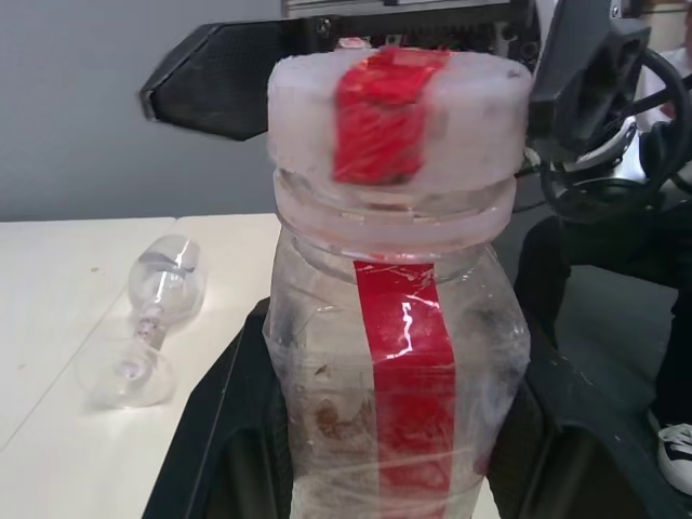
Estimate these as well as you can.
> Please report the distance between the lens and pixel (x=375, y=418).
A: 0.063 m B: 0.112 m
A
> Please report the distance between the lens and pixel (x=502, y=448).
A: 0.008 m B: 0.034 m C: 0.069 m D: 0.017 m
C
> Please report the distance between the lens and pixel (x=338, y=257).
A: 0.062 m B: 0.136 m
A
> Please report the distance between the lens and pixel (x=89, y=394).
A: 0.323 m B: 0.107 m C: 0.186 m D: 0.062 m
A
> Please report the distance between the lens and pixel (x=505, y=194).
A: 0.062 m B: 0.030 m
A
> Please report the distance between the lens and pixel (x=171, y=308).
A: 1.420 m B: 0.379 m C: 0.195 m D: 0.733 m
B
> Along the viewing direction, how far away is pixel (x=253, y=42)?
A: 0.102 m B: 0.258 m C: 0.411 m D: 0.162 m
A
